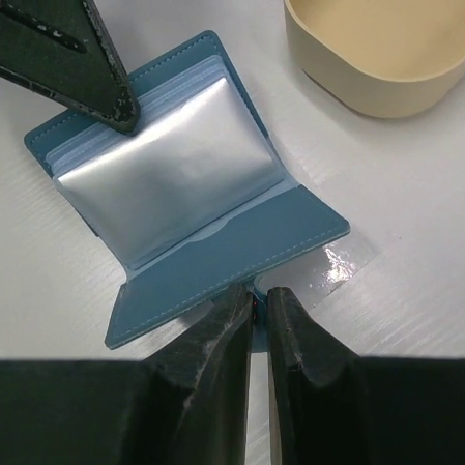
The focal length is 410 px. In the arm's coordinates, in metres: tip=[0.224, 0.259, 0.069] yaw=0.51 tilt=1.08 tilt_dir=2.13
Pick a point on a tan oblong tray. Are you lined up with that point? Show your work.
Tan oblong tray: pixel (387, 56)
Where the gripper would land, going straight down: (276, 309)
Error right in the picture ≈ 0.063 m
Error up in the picture ≈ 0.141 m
Picture right, in the arm's axes = (cos(yaw), sin(yaw)) = (cos(0.51), sin(0.51)) = (0.873, 0.488)
Picture up, in the arm's axes = (-sin(yaw), cos(yaw)) = (-0.488, 0.873)
Move = error right × picture right + error up × picture up = 0.063 × (0.873, 0.488) + 0.141 × (-0.488, 0.873) = (-0.014, 0.154) m
New position = tip + move = (0.224, 0.259) + (-0.014, 0.154) = (0.210, 0.413) m
Length of the move = √((-0.014)² + 0.154²) = 0.155 m
Lined up (within 0.02 m)? 0.155 ≥ 0.02, so no
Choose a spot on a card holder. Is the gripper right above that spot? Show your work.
Card holder: pixel (194, 201)
Where the gripper would land, going straight down: (276, 309)
Error right in the picture ≈ -0.036 m
Error up in the picture ≈ 0.049 m
Picture right, in the arm's axes = (cos(yaw), sin(yaw)) = (cos(0.51), sin(0.51)) = (0.873, 0.488)
Picture up, in the arm's axes = (-sin(yaw), cos(yaw)) = (-0.488, 0.873)
Move = error right × picture right + error up × picture up = -0.036 × (0.873, 0.488) + 0.049 × (-0.488, 0.873) = (-0.055, 0.025) m
New position = tip + move = (0.224, 0.259) + (-0.055, 0.025) = (0.169, 0.284) m
Length of the move = √((-0.055)² + 0.025²) = 0.060 m
Lined up (within 0.02 m)? 0.060 ≥ 0.02, so no
